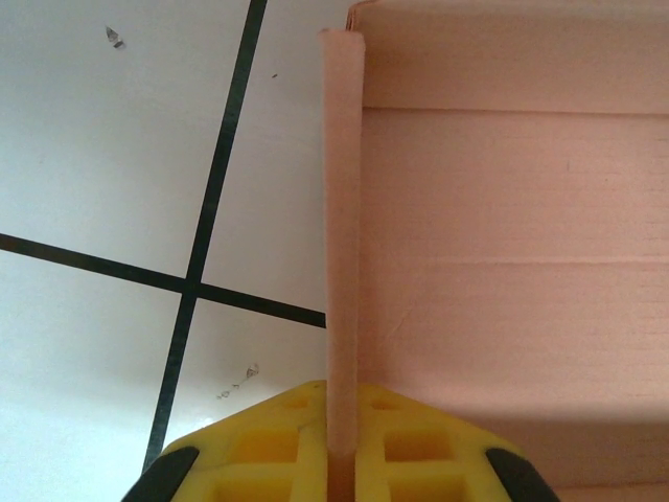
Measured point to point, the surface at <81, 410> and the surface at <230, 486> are 7cm apart.
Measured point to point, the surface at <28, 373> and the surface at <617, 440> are 16cm apart.
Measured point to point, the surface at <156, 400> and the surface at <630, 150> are 14cm apart.
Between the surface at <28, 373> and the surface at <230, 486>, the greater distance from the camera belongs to the surface at <28, 373>.
